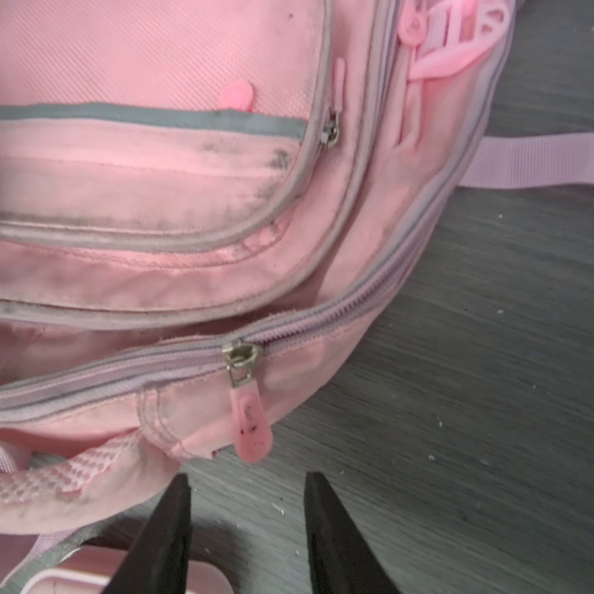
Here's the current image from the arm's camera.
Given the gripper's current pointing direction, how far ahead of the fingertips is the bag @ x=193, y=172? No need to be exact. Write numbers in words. Eight centimetres.
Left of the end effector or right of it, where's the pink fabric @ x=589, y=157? Right.
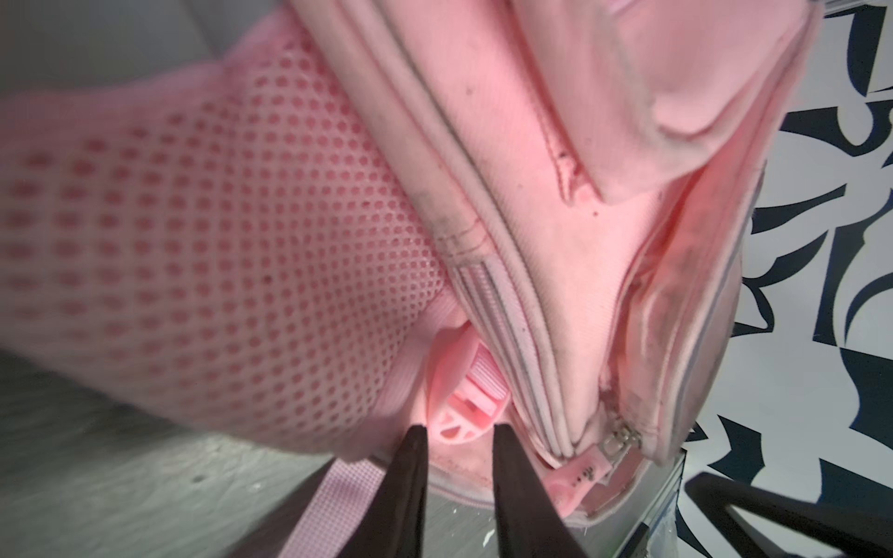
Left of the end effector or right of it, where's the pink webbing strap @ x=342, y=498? Left.
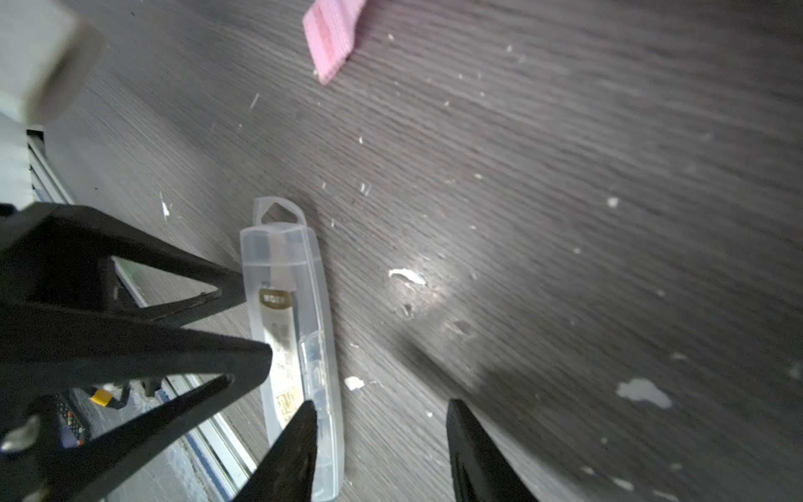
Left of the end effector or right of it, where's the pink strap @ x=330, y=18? Left.
